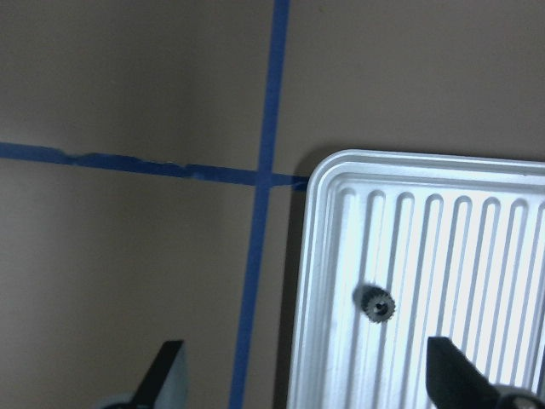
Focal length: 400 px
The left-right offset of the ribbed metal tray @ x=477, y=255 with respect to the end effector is 0.128 m to the right.
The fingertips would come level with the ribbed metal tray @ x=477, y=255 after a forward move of 0.116 m.
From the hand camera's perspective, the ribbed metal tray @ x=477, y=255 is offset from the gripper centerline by 0.010 m up.
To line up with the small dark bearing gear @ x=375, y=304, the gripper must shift right.
